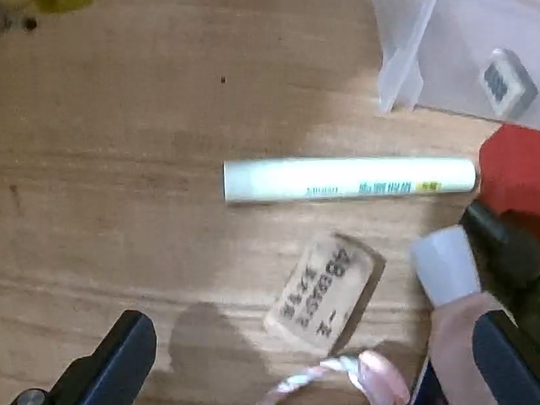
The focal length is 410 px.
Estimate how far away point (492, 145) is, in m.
0.18
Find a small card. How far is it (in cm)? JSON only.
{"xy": [312, 310], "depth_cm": 12.7}
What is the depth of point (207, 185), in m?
0.16
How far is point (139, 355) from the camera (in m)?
0.10
